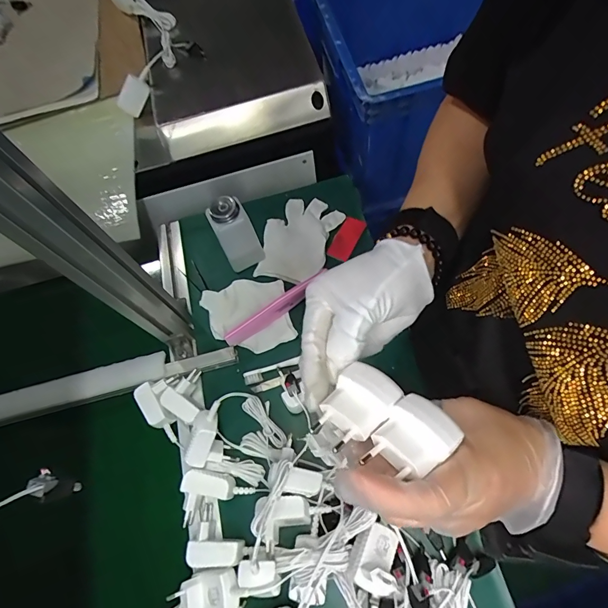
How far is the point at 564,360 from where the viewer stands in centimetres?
20.5

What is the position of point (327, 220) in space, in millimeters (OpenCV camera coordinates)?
(38, -135, 615)

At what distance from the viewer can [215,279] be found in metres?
0.64

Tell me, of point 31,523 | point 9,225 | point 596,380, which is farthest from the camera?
point 31,523

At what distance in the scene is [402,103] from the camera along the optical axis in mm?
594

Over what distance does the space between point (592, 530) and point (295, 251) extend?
47.6cm

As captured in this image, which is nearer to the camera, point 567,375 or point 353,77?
point 567,375

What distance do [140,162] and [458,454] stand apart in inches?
25.15

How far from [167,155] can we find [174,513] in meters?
0.58

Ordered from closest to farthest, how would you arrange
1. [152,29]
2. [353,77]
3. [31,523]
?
[31,523] → [353,77] → [152,29]

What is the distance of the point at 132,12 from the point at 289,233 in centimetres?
65.2

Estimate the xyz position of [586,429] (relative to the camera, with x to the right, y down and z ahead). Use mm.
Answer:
(151, 67, 205)

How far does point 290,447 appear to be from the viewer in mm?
442

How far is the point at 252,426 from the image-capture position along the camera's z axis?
19.57 inches

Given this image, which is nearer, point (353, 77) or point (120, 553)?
point (120, 553)

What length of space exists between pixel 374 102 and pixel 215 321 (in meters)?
0.41

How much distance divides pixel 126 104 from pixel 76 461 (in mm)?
583

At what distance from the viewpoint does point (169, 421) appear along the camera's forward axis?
0.50m

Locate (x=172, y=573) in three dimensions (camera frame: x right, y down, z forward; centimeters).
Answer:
(-19.4, 39.7, 56.2)

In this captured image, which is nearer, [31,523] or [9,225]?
[9,225]

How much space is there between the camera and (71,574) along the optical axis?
20.54 inches

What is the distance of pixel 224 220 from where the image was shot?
1.636 ft

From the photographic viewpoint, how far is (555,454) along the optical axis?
233 millimetres
